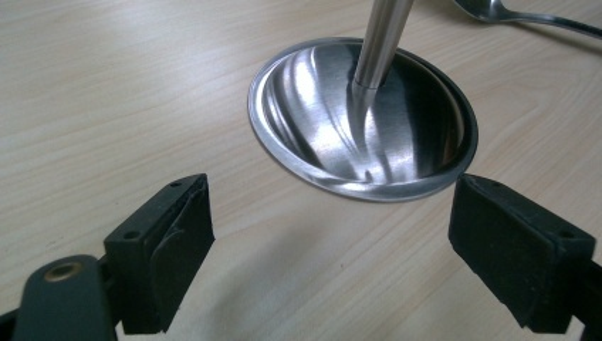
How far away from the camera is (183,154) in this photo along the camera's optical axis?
0.558 feet

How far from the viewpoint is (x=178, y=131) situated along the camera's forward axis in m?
0.179

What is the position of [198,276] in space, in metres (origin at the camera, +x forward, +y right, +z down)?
(0.133, -0.045, 0.046)

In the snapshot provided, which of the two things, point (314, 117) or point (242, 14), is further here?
point (242, 14)

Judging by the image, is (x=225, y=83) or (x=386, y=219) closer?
(x=386, y=219)

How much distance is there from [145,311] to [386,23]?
154 millimetres

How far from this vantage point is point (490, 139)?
0.646 feet

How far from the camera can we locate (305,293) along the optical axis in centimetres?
13.2

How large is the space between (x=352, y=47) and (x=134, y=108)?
0.512 ft

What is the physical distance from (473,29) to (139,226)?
31.8 cm

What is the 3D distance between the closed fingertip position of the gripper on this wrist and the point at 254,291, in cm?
5.6

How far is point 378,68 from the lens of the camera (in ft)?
0.570

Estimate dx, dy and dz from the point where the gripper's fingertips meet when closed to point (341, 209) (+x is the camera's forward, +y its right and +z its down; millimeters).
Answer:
(44, 11, 12)

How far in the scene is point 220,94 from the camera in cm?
20.0

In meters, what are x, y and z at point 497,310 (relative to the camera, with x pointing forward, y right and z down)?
(0.135, 0.087, 0.062)

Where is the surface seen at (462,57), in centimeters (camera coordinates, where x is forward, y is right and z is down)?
(24.9, 13.1, -9.2)

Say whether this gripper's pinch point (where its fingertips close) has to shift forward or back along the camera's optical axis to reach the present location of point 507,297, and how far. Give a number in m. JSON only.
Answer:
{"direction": "back", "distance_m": 0.039}

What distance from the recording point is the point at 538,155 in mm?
193

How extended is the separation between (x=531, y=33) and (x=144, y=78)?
33.3cm

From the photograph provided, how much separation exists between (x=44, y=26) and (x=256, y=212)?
0.223 m

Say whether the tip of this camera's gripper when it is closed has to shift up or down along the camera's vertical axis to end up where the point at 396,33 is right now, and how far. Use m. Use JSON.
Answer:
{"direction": "up", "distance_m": 0.078}

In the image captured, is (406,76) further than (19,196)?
Yes

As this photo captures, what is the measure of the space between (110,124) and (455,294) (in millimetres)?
202

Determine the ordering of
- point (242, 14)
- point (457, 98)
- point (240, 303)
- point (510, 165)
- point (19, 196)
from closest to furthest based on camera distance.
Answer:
point (240, 303), point (19, 196), point (510, 165), point (457, 98), point (242, 14)

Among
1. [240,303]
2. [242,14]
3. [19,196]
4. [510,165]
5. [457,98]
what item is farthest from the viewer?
[242,14]

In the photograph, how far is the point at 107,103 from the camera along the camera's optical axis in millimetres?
188

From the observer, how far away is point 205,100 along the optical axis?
196 millimetres
